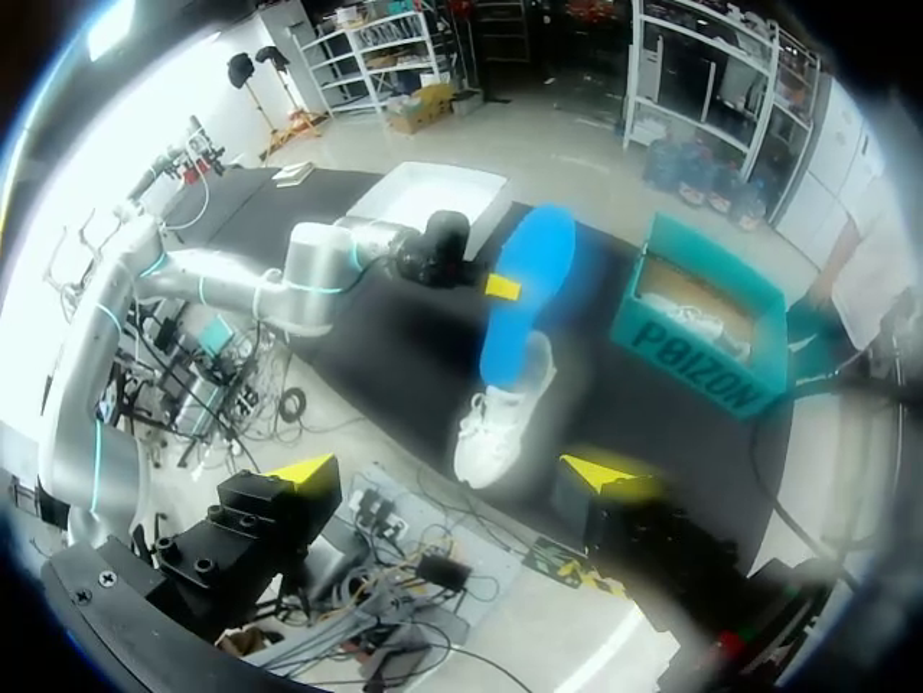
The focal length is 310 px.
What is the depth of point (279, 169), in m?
1.32
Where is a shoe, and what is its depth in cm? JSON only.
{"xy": [488, 448], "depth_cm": 47.7}
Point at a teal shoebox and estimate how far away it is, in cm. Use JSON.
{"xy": [690, 256], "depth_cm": 54.3}
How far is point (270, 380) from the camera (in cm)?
163.8
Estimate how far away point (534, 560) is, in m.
1.01
